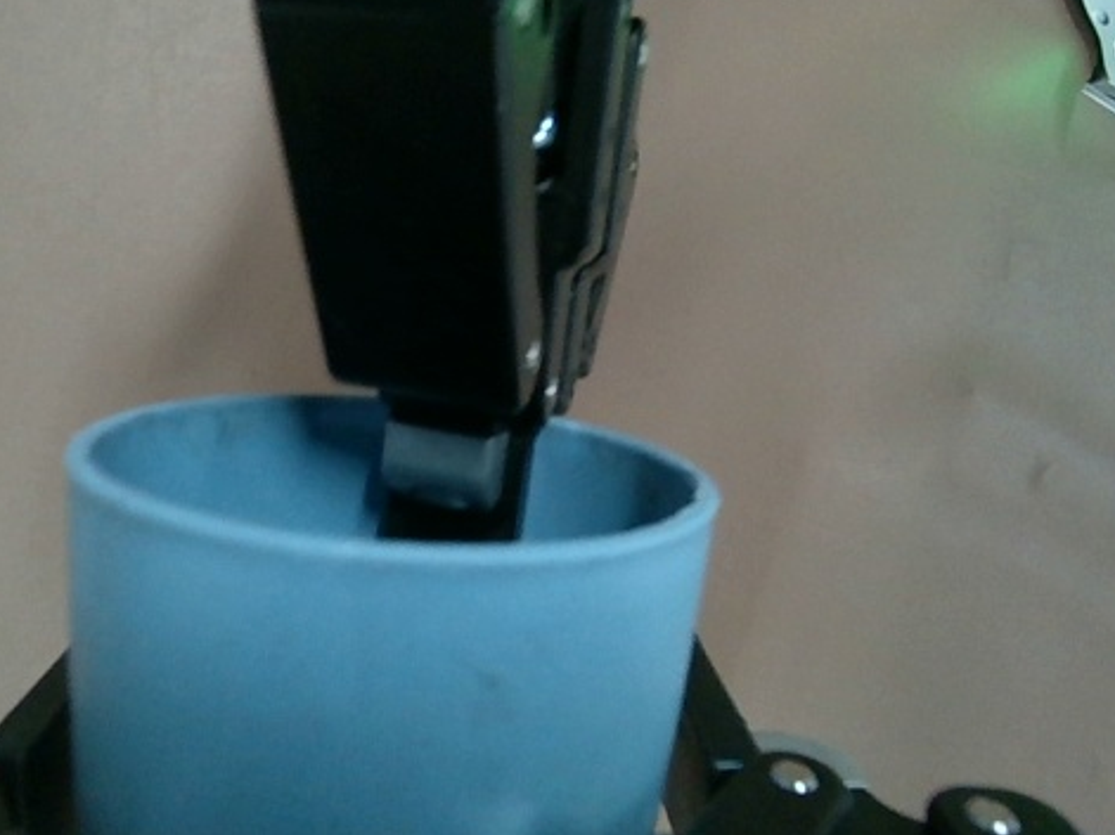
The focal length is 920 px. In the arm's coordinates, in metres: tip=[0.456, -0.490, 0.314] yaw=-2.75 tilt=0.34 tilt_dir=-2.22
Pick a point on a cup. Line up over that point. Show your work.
Cup: at (389, 672)
Spot straight below the gripper: (390, 685)
Offset right in the image ~ -0.016 m
Offset up in the image ~ 0.023 m
Image right, in the arm's axes = (cos(yaw), sin(yaw)) = (cos(-2.75), sin(-2.75)) = (-0.924, -0.382)
Image up, in the arm's axes = (-sin(yaw), cos(yaw)) = (0.382, -0.924)
Move = offset right * image right + offset up * image up = -0.016 * (-0.924, -0.382) + 0.023 * (0.382, -0.924) = (0.024, -0.015) m
Target = tip + move = (0.456, -0.490) + (0.024, -0.015) = (0.480, -0.505) m
Distance to move = sqrt(0.024**2 + (-0.015)**2) = 0.028 m
Already lined up (within 0.02 m)? 0.028 >= 0.02, so no
